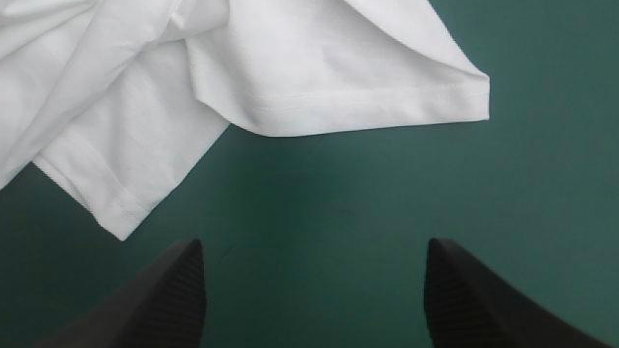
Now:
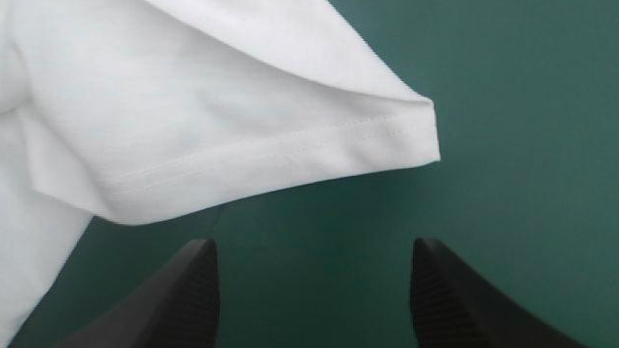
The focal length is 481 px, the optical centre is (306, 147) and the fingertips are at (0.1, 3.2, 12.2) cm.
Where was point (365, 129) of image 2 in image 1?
[439, 91]
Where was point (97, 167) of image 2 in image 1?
[258, 86]
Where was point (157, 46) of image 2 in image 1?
[302, 10]
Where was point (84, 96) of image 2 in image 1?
[257, 34]
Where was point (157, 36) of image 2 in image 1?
[305, 2]
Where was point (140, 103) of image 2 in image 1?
[291, 46]
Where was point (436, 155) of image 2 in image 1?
[487, 115]
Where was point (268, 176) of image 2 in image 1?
[362, 117]
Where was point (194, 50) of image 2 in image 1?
[325, 18]
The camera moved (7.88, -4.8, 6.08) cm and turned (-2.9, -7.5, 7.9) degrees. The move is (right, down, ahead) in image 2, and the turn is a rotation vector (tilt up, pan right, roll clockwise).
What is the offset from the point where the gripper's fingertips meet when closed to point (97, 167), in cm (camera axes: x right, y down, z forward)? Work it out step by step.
In image 1: (258, 86)
Lens distortion: small
Corrected for the turn = (258, 86) rotated by (2.9, 7.5, -7.9) degrees = (311, 64)
Shift in x = 311 - 97 = 214 px
Pixels from centre = 311 - 306 = 5 px
Depth = (focal length * move right - pixels from centre * move ahead) / shift = (481 * 7.88 - 5 * 6.08) / 214 = (3790.28 - 30.4) / 214 = 3759.88 / 214 = 17.6 cm
Right of the camera = (x - centre x) * depth / focal length = (97 - 306) * 17.6 / 481 = -7.6 cm
Down from the camera = (y - centre y) * depth / focal length = (167 - 147) * 17.6 / 481 = 0.7 cm
From the fingertips = (right, down, depth) - fingertips = (-7.6, 0.7, 17.6) - (0.1, 3.2, 12.2) = (-7.7, -2.5, 5.4) cm
Between the fingers? no
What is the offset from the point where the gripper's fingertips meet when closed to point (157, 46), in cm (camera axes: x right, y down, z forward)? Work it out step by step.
In image 1: (302, 10)
Lens distortion: small
Corrected for the turn = (302, 10) rotated by (2.9, 7.5, -7.9) degrees = (345, -20)
Shift in x = 345 - 157 = 188 px
Pixels from centre = 345 - 306 = 39 px
Depth = (focal length * move right - pixels from centre * move ahead) / shift = (481 * 7.88 - 39 * 6.08) / 188 = (3790.28 - 237.12) / 188 = 3553.16 / 188 = 18.9 cm
Right of the camera = (x - centre x) * depth / focal length = (157 - 306) * 18.9 / 481 = -5.9 cm
Down from the camera = (y - centre y) * depth / focal length = (46 - 147) * 18.9 / 481 = -4.0 cm
From the fingertips = (right, down, depth) - fingertips = (-5.9, -4.0, 18.9) - (0.1, 3.2, 12.2) = (-6.0, -7.2, 6.7) cm
Between the fingers? no
